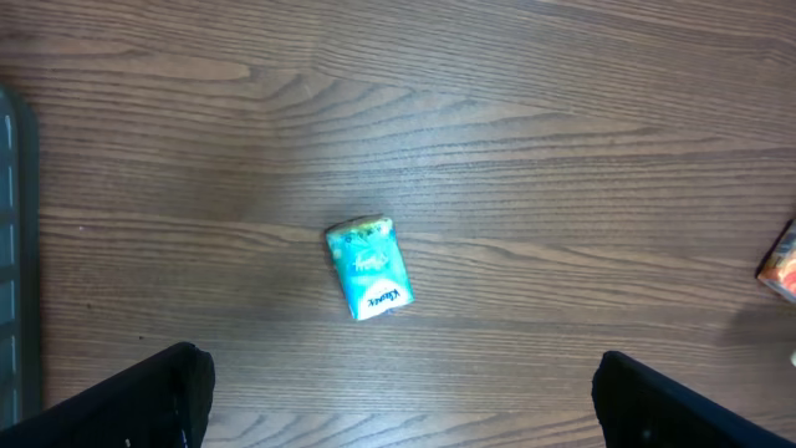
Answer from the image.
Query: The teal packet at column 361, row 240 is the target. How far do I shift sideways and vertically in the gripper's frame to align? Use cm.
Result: 3.0 cm to the left; 7.4 cm down
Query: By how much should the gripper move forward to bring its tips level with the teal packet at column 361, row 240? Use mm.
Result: 202 mm
